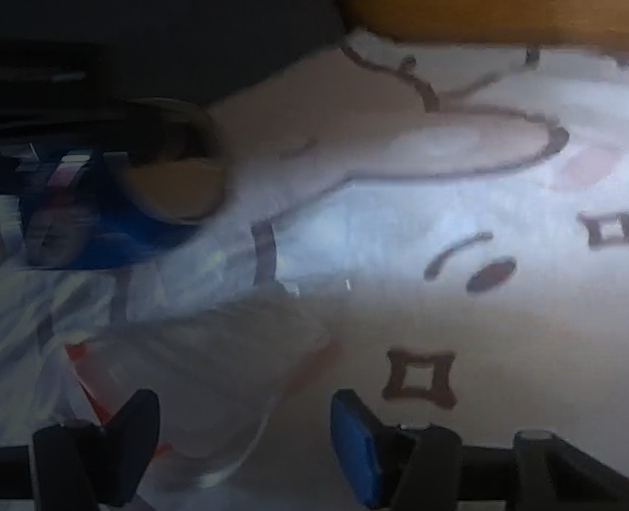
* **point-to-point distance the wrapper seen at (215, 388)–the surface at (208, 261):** 12.5 centimetres
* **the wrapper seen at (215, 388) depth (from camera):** 18.9 centimetres
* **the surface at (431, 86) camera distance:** 42.6 centimetres
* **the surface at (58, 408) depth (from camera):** 23.0 centimetres
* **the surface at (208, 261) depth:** 30.4 centimetres
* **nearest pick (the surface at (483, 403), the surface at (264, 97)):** the surface at (483, 403)
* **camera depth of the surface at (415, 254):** 24.1 centimetres
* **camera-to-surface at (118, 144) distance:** 17.3 centimetres
